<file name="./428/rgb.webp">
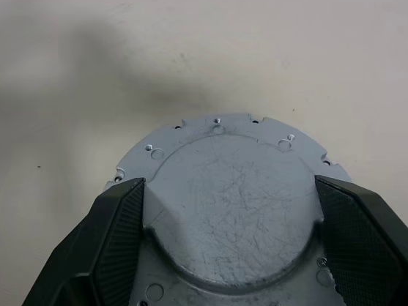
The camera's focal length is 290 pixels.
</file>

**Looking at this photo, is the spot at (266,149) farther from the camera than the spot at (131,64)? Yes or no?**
no

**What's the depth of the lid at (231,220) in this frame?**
9.1 centimetres

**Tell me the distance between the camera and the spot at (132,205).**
8.2 centimetres

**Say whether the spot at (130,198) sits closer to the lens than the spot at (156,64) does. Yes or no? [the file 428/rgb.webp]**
yes

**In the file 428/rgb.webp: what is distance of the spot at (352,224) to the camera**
7.3 centimetres

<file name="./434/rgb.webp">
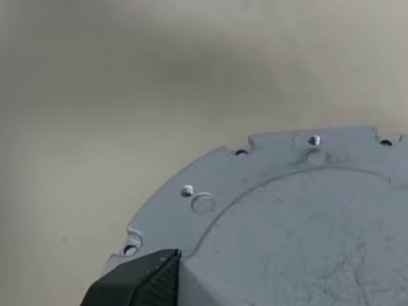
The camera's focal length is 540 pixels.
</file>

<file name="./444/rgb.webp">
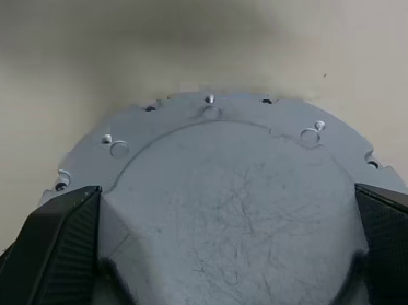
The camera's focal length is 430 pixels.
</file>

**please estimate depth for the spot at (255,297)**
8.5 centimetres

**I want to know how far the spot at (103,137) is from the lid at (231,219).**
4.2 centimetres

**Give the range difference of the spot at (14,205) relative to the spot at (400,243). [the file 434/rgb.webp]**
5.2 centimetres

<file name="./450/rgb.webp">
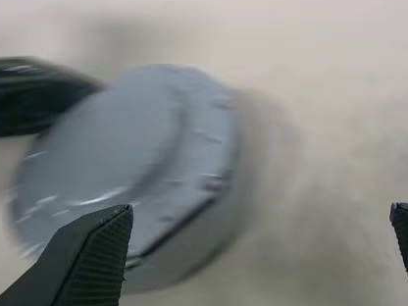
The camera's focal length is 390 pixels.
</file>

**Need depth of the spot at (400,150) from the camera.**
14.1 centimetres

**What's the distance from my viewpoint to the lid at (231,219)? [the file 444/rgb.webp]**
9.5 centimetres

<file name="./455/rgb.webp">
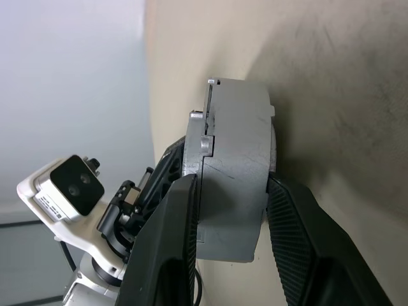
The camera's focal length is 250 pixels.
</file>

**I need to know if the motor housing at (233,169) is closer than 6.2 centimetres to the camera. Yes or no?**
no

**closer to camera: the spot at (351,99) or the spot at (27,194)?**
the spot at (351,99)

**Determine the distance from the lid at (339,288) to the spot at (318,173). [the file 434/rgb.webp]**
2.5 centimetres

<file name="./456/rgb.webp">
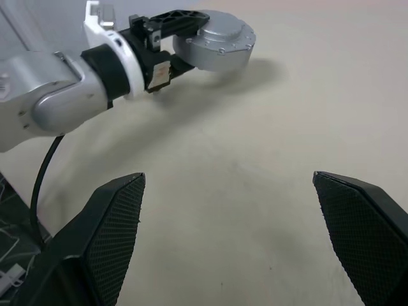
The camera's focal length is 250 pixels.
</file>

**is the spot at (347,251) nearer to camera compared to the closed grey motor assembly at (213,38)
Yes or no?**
yes

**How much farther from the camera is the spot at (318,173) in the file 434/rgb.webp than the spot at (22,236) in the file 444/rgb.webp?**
3.7 centimetres

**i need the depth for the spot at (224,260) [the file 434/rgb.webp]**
9.7 centimetres

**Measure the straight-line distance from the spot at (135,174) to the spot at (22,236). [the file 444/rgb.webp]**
3.6 centimetres

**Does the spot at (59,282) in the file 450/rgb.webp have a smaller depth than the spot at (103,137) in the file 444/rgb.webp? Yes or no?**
yes

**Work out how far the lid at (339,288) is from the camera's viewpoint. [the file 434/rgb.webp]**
9.0 centimetres

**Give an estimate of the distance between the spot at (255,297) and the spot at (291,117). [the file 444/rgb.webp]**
5.2 centimetres

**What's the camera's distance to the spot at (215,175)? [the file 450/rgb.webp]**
11.5 centimetres

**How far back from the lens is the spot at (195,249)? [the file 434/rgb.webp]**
10.0 centimetres

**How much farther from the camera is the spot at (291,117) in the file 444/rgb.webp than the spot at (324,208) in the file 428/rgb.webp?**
2.8 centimetres

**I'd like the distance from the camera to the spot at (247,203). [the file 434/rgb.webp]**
10.4 centimetres

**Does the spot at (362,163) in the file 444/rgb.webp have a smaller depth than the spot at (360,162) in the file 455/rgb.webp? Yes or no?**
no

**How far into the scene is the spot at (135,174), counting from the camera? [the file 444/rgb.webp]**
10.1 centimetres

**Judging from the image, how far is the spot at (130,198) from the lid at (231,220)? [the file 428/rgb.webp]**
3.2 centimetres

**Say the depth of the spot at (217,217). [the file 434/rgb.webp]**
10.5 centimetres

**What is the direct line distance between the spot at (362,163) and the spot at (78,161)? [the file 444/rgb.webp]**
7.2 centimetres

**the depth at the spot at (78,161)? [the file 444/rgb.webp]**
10.9 centimetres

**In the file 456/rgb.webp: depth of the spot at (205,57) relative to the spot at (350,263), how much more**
14.8 centimetres

